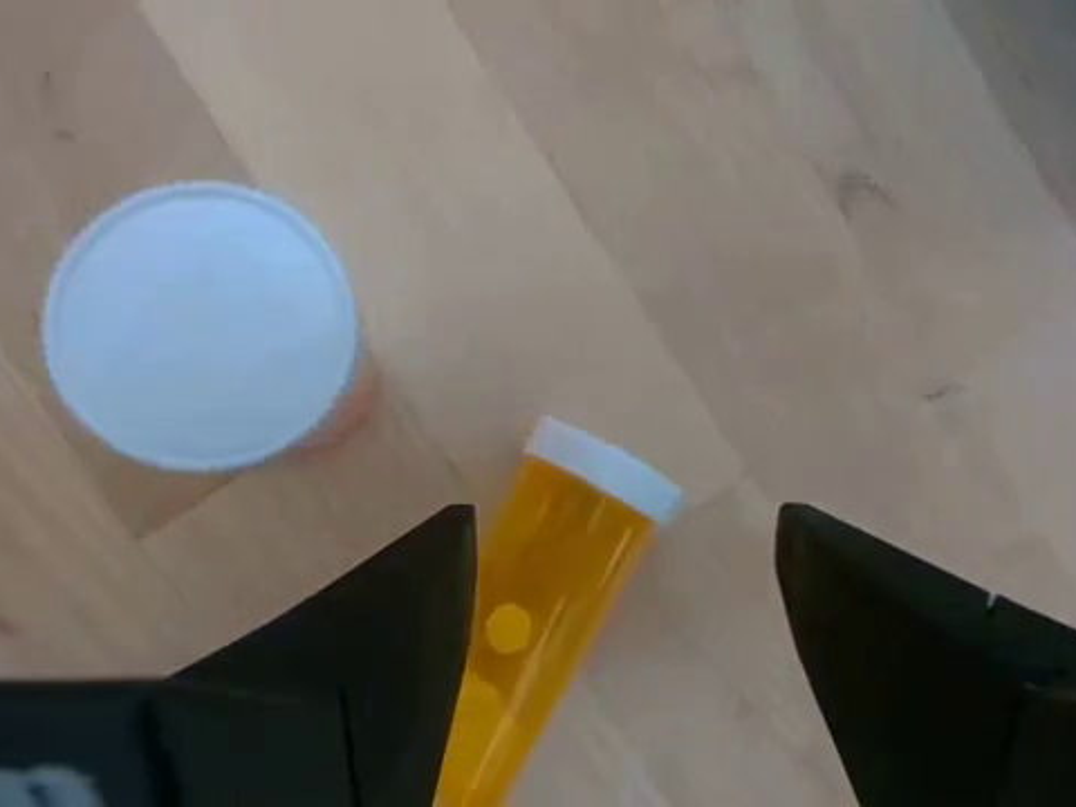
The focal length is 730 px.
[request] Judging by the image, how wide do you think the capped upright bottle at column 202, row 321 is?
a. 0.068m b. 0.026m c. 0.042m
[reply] b
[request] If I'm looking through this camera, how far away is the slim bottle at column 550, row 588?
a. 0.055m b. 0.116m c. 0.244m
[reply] b
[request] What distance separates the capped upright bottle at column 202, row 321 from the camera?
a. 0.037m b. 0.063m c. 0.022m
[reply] b
